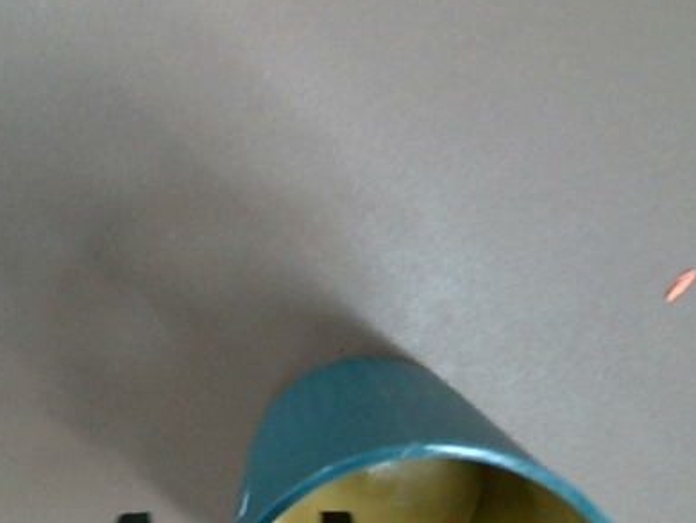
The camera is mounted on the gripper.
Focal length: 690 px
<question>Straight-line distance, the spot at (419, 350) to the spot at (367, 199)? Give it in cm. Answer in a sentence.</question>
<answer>The distance separating the spot at (419, 350) and the spot at (367, 199) is roughly 4.8 centimetres.</answer>
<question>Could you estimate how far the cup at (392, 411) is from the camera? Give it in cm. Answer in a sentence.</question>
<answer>The depth of the cup at (392, 411) is 14.7 centimetres.</answer>
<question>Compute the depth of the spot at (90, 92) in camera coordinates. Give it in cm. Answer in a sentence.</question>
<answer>The distance from the camera to the spot at (90, 92) is 19.9 centimetres.</answer>
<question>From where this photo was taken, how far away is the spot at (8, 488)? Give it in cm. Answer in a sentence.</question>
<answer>The spot at (8, 488) appears at a camera distance of 20.1 centimetres.</answer>
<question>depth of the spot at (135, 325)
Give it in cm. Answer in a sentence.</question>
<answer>The spot at (135, 325) sits 20.3 centimetres from the camera.</answer>
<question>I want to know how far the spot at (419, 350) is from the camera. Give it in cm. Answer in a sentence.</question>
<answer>The range from the camera to the spot at (419, 350) is 21.2 centimetres.</answer>
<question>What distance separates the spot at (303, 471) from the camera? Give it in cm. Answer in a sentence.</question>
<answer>Along the camera's viewing axis, the spot at (303, 471) is 12.2 centimetres out.</answer>
